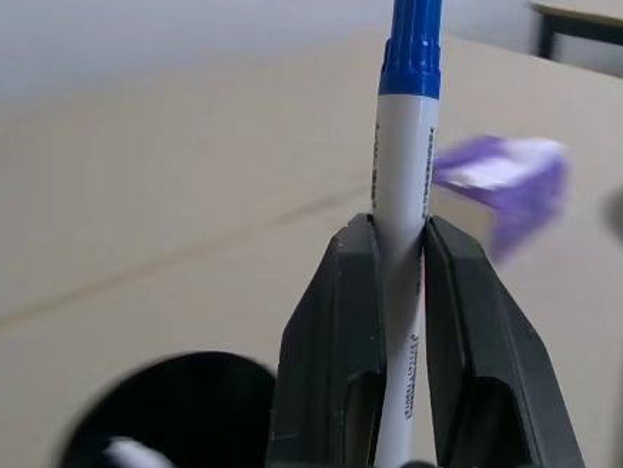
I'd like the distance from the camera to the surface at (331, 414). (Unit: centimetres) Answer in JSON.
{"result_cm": 7.9}

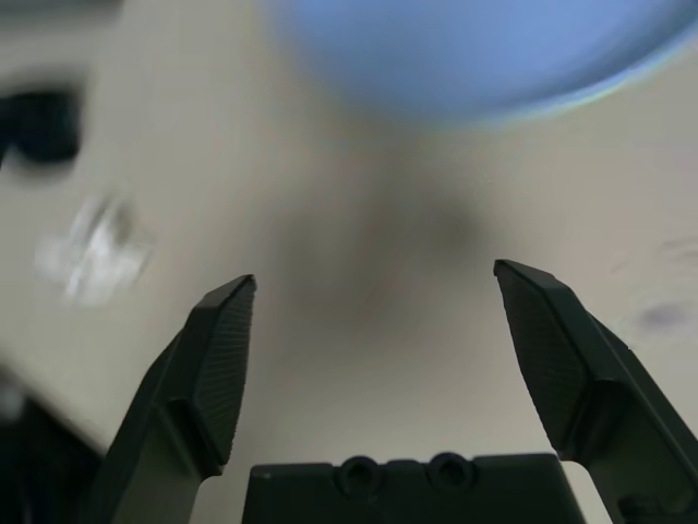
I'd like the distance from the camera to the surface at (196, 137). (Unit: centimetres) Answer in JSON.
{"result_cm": 23.0}

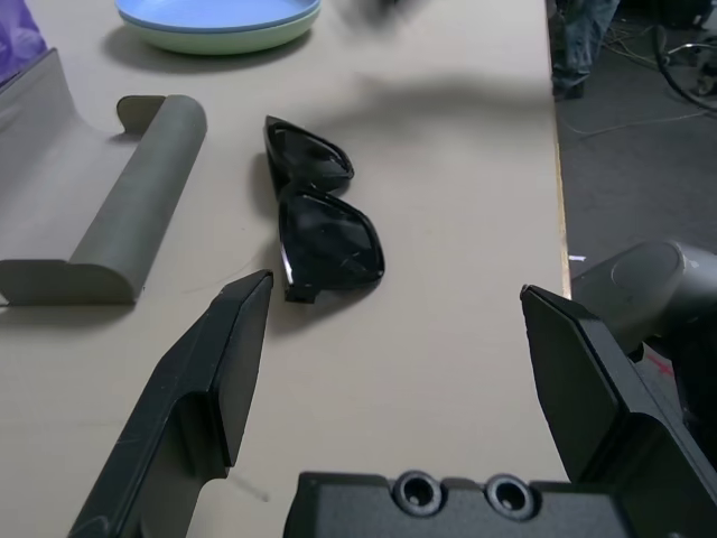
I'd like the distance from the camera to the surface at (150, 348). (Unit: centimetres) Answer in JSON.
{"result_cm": 18.7}

